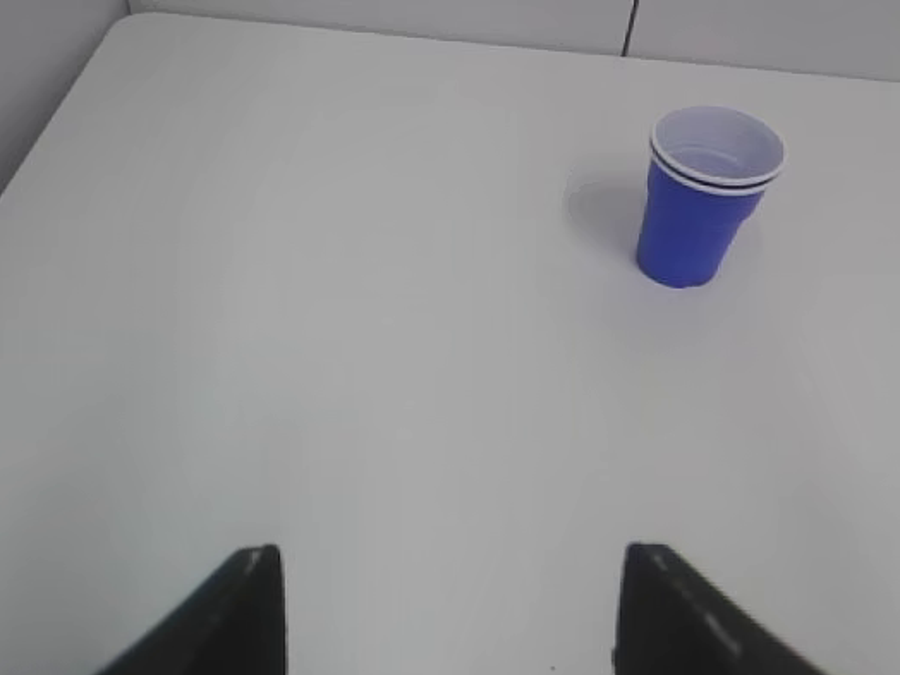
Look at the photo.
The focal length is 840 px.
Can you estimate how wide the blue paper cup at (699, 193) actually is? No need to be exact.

About 6 centimetres across.

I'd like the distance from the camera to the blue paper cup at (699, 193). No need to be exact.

46 centimetres or so.

